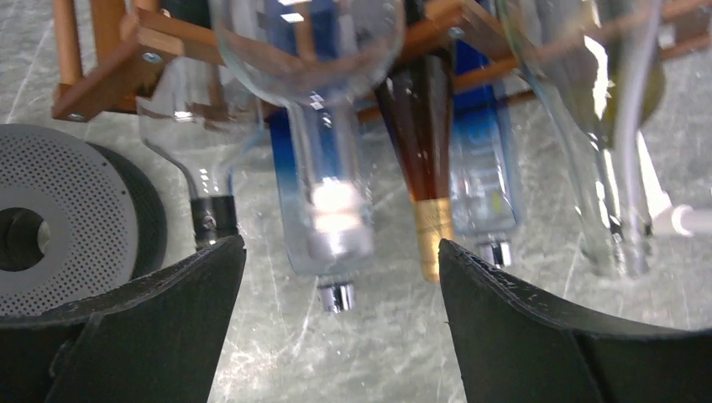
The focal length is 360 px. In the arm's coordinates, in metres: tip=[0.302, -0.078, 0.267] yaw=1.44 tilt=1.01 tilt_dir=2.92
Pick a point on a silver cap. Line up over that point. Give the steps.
Silver cap: at (334, 294)
Spot straight below the gripper: (337, 246)
Error right in the image ≈ 0.012 m
Error up in the image ≈ -0.043 m
Image right, in the arm's axes = (cos(yaw), sin(yaw)) = (cos(1.44), sin(1.44)) = (0.130, 0.991)
Image up, in the arm's axes = (-sin(yaw), cos(yaw)) = (-0.991, 0.130)
Move = error right * image right + error up * image up = 0.012 * (0.130, 0.991) + (-0.043) * (-0.991, 0.130) = (0.044, 0.006) m
Target = tip + move = (0.302, -0.078) + (0.044, 0.006) = (0.346, -0.072) m
Length of the move = sqrt(0.044^2 + 0.006^2) = 0.044 m
Lined up already (within 0.02 m)? 0.044 >= 0.02, so no
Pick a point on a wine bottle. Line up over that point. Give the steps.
Wine bottle: at (414, 94)
Spot straight below the gripper: (337, 246)
Error right in the image ≈ 0.060 m
Error up in the image ≈ 0.108 m
Image right, in the arm's axes = (cos(yaw), sin(yaw)) = (cos(1.44), sin(1.44)) = (0.130, 0.991)
Image up, in the arm's axes = (-sin(yaw), cos(yaw)) = (-0.991, 0.130)
Move = error right * image right + error up * image up = 0.060 * (0.130, 0.991) + 0.108 * (-0.991, 0.130) = (-0.099, 0.073) m
Target = tip + move = (0.302, -0.078) + (-0.099, 0.073) = (0.203, -0.005) m
Length of the move = sqrt((-0.099)^2 + 0.073^2) = 0.123 m
Lined up already (within 0.02 m)? 0.123 >= 0.02, so no
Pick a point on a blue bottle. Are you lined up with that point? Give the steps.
Blue bottle: at (483, 157)
Spot straight below the gripper: (337, 246)
Error right in the image ≈ 0.167 m
Error up in the image ≈ 0.092 m
Image right, in the arm's axes = (cos(yaw), sin(yaw)) = (cos(1.44), sin(1.44)) = (0.130, 0.991)
Image up, in the arm's axes = (-sin(yaw), cos(yaw)) = (-0.991, 0.130)
Move = error right * image right + error up * image up = 0.167 * (0.130, 0.991) + 0.092 * (-0.991, 0.130) = (-0.069, 0.177) m
Target = tip + move = (0.302, -0.078) + (-0.069, 0.177) = (0.233, 0.099) m
Length of the move = sqrt((-0.069)^2 + 0.177^2) = 0.190 m
Lined up (within 0.02 m)? 0.190 >= 0.02, so no
